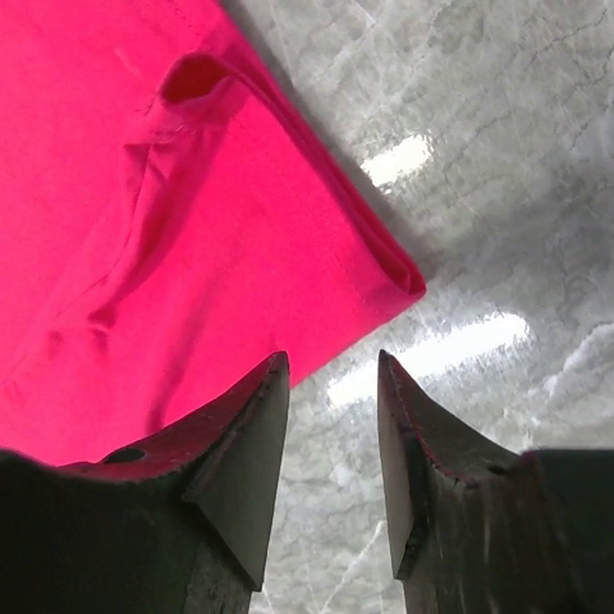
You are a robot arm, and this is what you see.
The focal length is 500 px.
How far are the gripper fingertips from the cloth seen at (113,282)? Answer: Close to 0.13 meters.
